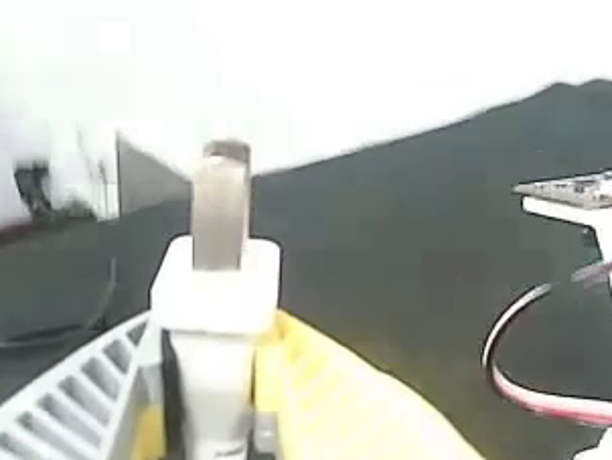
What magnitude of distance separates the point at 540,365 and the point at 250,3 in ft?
2.49

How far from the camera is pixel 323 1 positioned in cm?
100.8

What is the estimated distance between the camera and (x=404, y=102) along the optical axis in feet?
3.20

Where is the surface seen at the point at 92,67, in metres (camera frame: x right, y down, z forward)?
(-0.333, -0.252, 1.403)

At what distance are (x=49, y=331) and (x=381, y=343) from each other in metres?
0.16

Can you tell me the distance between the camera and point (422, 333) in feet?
1.47

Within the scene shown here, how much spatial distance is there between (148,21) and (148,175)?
0.803 ft

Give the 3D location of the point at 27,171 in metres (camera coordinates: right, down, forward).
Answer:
(-0.512, -0.107, 1.657)

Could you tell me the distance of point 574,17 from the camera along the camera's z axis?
0.81 m

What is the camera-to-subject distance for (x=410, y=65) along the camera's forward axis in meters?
0.95

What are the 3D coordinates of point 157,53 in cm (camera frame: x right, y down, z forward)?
(-20.8, -24.6, 126.4)

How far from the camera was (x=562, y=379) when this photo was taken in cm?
42.2

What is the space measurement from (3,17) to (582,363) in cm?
129.6

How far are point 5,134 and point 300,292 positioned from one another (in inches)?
50.36

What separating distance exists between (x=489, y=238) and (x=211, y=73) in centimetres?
72.6

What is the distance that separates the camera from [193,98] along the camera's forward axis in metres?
1.24

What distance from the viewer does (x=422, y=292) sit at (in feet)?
1.58

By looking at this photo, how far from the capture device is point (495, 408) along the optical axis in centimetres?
40.2
